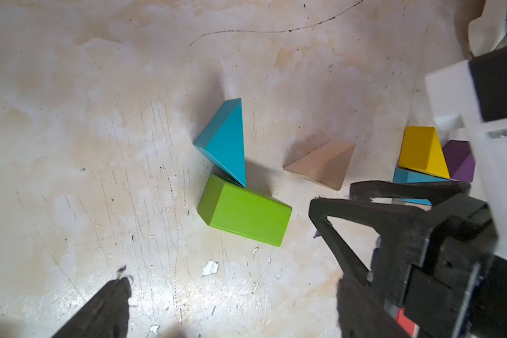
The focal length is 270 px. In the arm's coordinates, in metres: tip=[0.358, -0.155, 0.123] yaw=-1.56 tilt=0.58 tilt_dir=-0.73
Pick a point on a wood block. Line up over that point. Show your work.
Wood block: pixel (237, 210)
Going straight down, the gripper lands at: (166, 210)
Gap right in the picture ~ 0.042 m
Gap up in the picture ~ 0.003 m
Picture right, in the arm's axes = (cos(yaw), sin(yaw)) = (cos(-1.56), sin(-1.56)) = (0.011, -1.000)
Picture up, in the arm's axes = (-sin(yaw), cos(yaw)) = (1.000, 0.011)
Move = gap right * picture right + gap up * picture up = 0.042 * (0.011, -1.000) + 0.003 * (1.000, 0.011) = (0.003, -0.042) m
New position = tip + move = (0.358, -0.155) + (0.003, -0.042) = (0.361, -0.197) m
Length of the move = sqrt(0.003**2 + (-0.042)**2) = 0.042 m
Already lined up (within 0.02 m)? 0.042 >= 0.02, so no
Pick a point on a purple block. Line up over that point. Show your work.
Purple block: pixel (458, 156)
Going straight down, the gripper lands at: (166, 210)
Gap right in the picture ~ 0.313 m
Gap up in the picture ~ 0.023 m
Picture right, in the arm's axes = (cos(yaw), sin(yaw)) = (cos(-1.56), sin(-1.56)) = (0.011, -1.000)
Picture up, in the arm's axes = (-sin(yaw), cos(yaw)) = (1.000, 0.011)
Move = gap right * picture right + gap up * picture up = 0.313 * (0.011, -1.000) + 0.023 * (1.000, 0.011) = (0.026, -0.313) m
New position = tip + move = (0.358, -0.155) + (0.026, -0.313) = (0.384, -0.468) m
Length of the move = sqrt(0.026**2 + (-0.313)**2) = 0.314 m
Already lined up (within 0.02 m)? 0.314 >= 0.02, so no
